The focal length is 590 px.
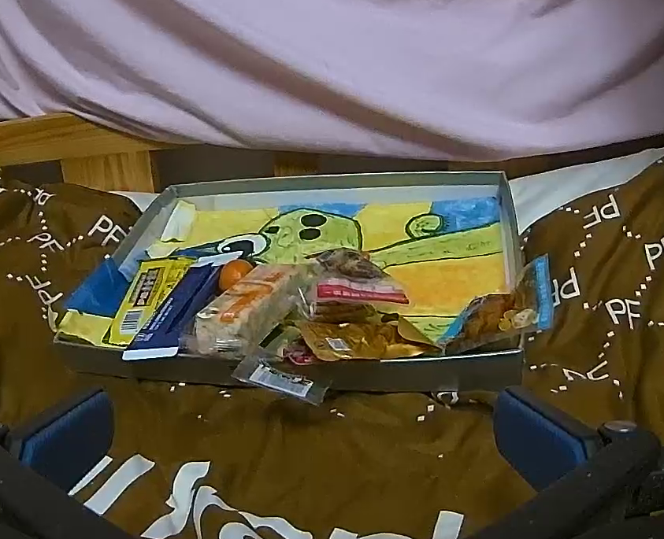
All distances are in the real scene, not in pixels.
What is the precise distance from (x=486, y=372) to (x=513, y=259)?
0.124 metres

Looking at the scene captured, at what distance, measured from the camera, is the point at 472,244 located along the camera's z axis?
19.90 inches

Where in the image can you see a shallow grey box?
[515,219]

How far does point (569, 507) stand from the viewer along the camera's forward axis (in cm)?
6.7

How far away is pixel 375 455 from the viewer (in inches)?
13.51

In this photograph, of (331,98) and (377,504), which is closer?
(377,504)

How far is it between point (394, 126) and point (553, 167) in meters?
0.175

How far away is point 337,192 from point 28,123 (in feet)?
1.271

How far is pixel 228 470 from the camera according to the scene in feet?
1.078

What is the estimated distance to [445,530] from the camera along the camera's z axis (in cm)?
27.3

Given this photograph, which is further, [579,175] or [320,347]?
[579,175]

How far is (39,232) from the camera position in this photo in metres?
0.541

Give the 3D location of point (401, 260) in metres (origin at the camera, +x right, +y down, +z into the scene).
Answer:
(0.060, -0.008, 0.505)

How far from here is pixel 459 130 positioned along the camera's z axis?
1.841 ft

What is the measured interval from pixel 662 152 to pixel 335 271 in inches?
14.85

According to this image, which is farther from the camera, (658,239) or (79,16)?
(79,16)

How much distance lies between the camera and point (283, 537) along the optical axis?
27.8 centimetres

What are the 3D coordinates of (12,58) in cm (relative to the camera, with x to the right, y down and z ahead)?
(-40.2, -26.6, 63.2)
